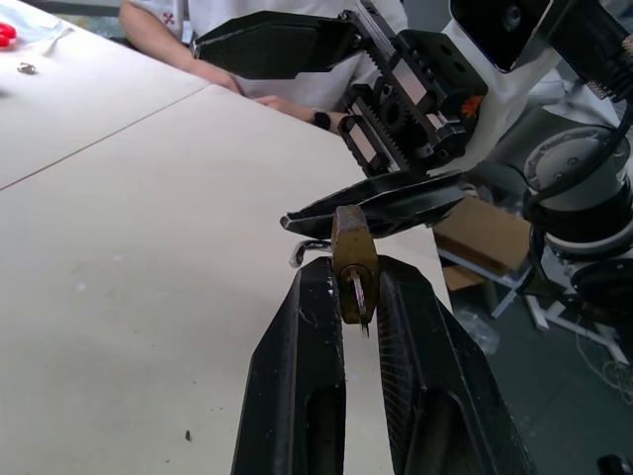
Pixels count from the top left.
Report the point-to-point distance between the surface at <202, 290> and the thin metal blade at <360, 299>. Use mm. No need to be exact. 212 mm
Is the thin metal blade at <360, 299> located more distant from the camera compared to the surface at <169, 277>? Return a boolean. false
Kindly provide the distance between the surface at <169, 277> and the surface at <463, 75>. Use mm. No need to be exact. 226 mm
